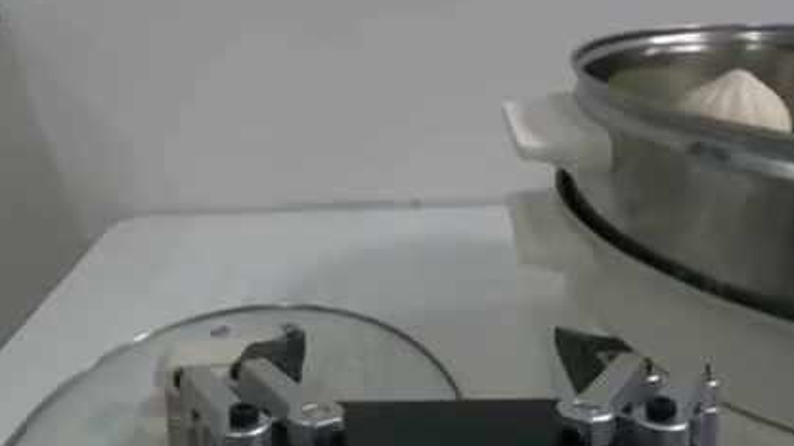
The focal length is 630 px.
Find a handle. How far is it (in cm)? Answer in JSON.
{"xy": [557, 136], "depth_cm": 30.8}
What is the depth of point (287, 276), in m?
0.575
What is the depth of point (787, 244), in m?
0.237
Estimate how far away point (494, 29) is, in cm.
63.3
